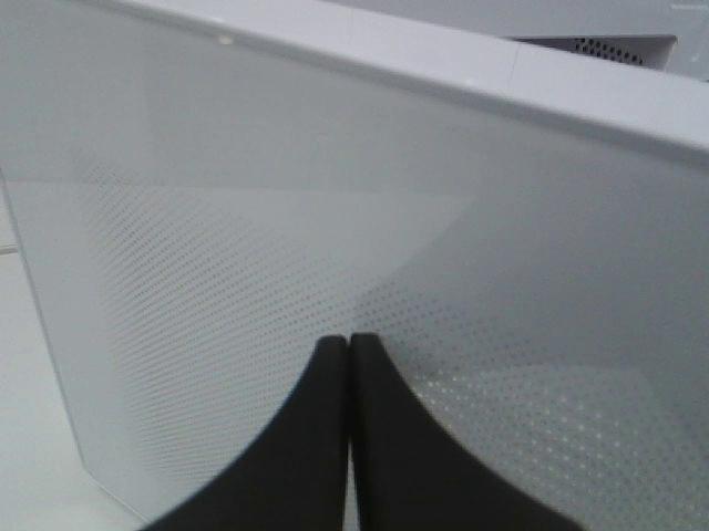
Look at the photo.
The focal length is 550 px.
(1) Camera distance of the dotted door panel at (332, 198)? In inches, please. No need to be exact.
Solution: 4 inches
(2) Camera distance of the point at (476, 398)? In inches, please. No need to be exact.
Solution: 4 inches
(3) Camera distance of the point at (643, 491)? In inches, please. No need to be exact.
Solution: 4 inches
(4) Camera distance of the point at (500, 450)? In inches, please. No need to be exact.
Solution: 5 inches
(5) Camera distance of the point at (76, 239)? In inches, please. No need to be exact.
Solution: 7 inches
